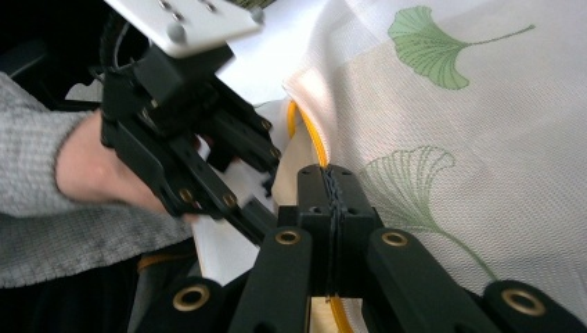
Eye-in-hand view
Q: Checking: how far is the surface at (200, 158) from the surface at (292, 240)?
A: 10.5cm
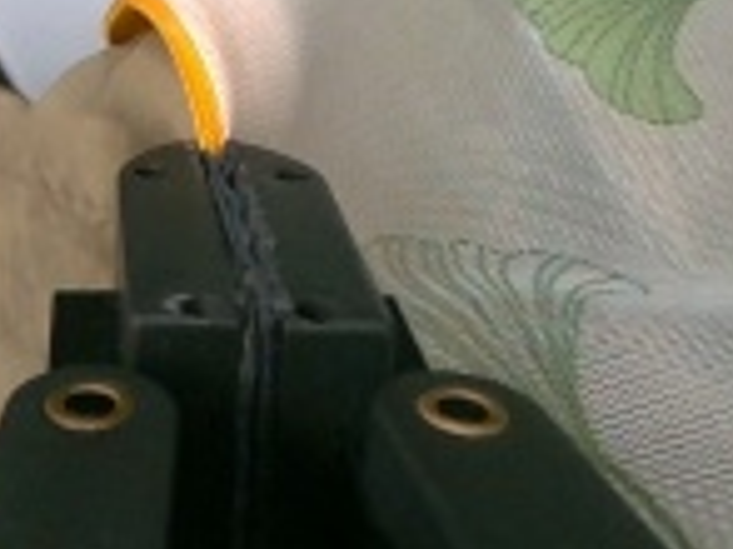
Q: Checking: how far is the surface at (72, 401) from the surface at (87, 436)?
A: 0.5cm
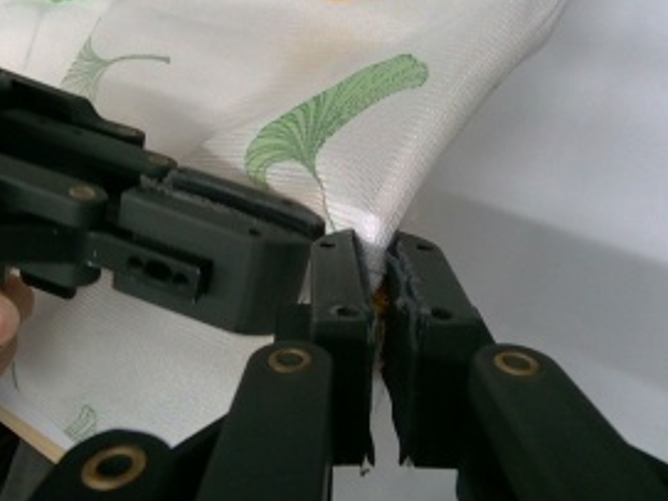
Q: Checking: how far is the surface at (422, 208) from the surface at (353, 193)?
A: 4.6cm
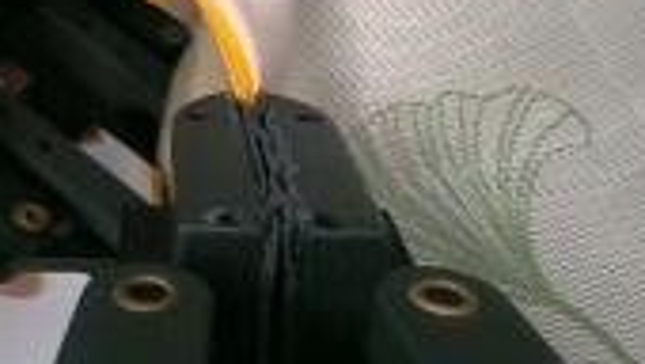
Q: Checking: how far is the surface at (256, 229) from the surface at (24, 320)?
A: 17.6cm
